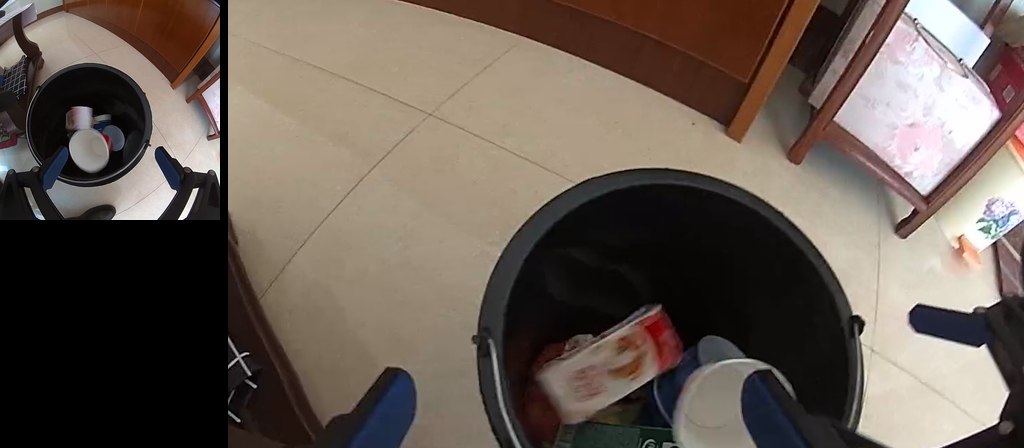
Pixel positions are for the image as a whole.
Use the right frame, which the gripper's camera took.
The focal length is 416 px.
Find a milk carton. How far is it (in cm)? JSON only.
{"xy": [610, 372], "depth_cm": 32.5}
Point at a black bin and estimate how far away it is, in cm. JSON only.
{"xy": [824, 283], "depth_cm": 25.3}
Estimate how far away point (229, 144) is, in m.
0.528
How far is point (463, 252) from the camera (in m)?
0.495
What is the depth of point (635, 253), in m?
0.336
